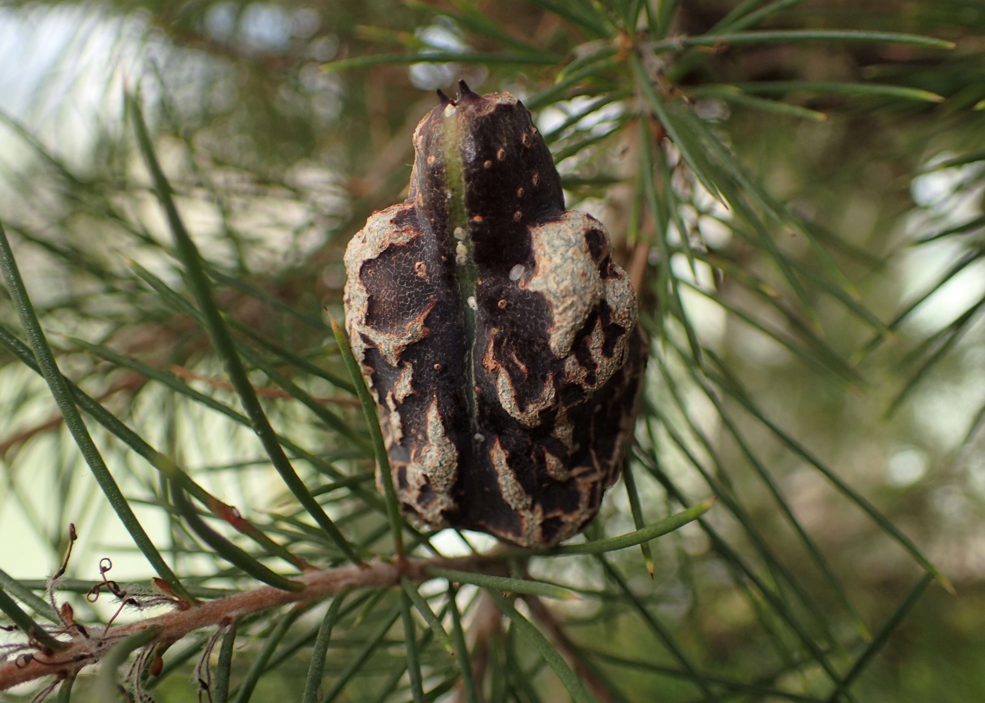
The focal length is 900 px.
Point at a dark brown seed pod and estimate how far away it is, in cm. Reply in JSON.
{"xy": [495, 330], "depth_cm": 5.6}
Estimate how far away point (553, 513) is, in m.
0.062
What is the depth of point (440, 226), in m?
0.055
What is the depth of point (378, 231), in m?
0.056
